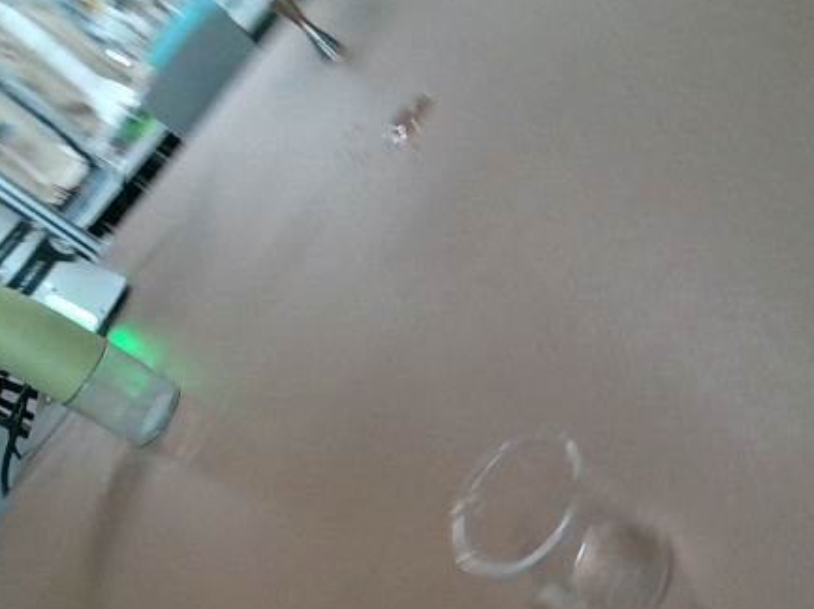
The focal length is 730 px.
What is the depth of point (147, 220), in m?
1.52
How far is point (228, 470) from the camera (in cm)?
53.7
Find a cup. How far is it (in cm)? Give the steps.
Location: (540, 525)
Edge pixels: (530, 600), (597, 478)
Apparent size = √((597 - 530)² + (600 - 478)²) = 139 px
Actual size ≈ 5.4 cm
Distance from the camera = focal length × actual size / apparent size = 730 × 5.4 / 139 = 28.4 cm
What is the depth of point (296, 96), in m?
1.12
